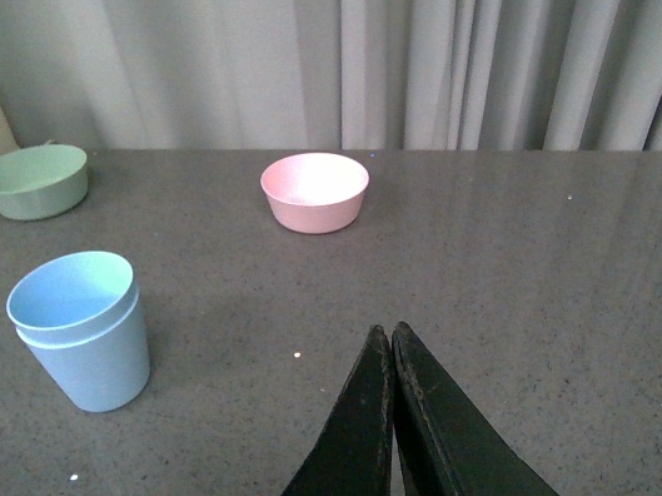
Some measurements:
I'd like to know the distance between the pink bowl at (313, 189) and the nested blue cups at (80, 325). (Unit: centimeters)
about 34.9 centimeters
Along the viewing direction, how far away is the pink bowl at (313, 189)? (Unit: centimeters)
about 61.2 centimeters
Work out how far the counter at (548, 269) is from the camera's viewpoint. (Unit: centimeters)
about 49.3 centimeters
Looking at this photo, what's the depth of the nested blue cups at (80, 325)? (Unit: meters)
about 0.301 meters
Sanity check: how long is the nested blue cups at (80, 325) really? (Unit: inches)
about 4.5 inches
